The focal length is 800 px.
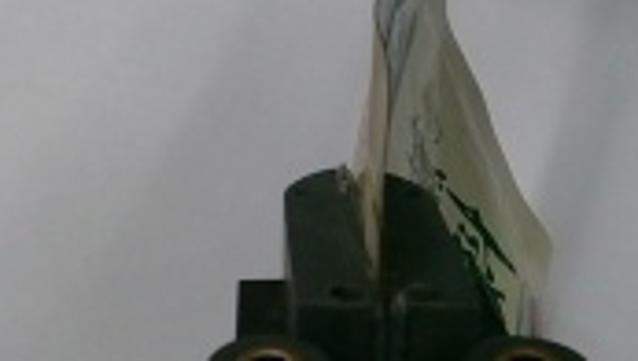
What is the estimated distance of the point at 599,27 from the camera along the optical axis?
33.2cm

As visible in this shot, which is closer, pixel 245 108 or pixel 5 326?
pixel 5 326

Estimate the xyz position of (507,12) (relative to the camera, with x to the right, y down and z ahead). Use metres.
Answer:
(0.079, -0.071, 0.345)

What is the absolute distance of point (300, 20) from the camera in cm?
35.7

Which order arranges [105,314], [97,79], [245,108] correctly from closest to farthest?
[105,314] < [245,108] < [97,79]

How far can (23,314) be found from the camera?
278 mm

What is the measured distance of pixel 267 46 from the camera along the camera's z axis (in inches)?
13.76

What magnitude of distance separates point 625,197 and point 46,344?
0.206 metres

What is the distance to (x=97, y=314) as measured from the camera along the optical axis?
0.902ft

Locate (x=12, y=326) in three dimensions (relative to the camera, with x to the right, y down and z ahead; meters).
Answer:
(-0.108, 0.052, 0.276)

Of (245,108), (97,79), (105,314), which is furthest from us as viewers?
(97,79)

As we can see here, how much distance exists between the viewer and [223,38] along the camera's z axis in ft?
1.164

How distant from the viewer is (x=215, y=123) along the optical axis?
0.324m

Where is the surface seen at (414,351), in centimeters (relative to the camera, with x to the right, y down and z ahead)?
(1.0, 1.7, 8.2)

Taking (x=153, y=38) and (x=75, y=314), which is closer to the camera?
(x=75, y=314)

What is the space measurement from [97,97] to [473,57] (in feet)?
0.522

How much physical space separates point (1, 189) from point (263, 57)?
122 millimetres

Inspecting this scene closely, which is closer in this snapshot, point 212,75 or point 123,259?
point 123,259

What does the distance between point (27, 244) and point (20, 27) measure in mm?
130

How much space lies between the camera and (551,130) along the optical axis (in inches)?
11.91

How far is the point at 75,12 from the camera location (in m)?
0.379

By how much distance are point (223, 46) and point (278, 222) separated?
0.101m
